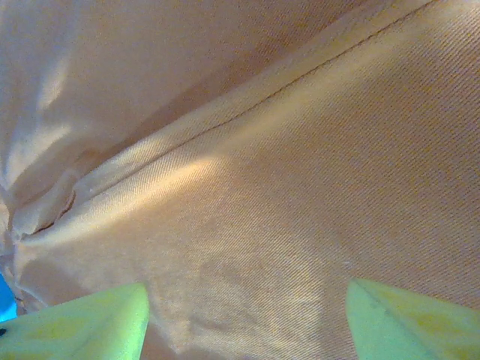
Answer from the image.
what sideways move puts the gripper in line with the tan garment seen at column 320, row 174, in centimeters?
3.7 centimeters right.

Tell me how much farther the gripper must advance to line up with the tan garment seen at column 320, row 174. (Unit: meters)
Approximately 0.064 meters.

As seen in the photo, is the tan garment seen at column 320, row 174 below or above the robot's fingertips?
Above.

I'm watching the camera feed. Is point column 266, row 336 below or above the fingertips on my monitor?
Below.

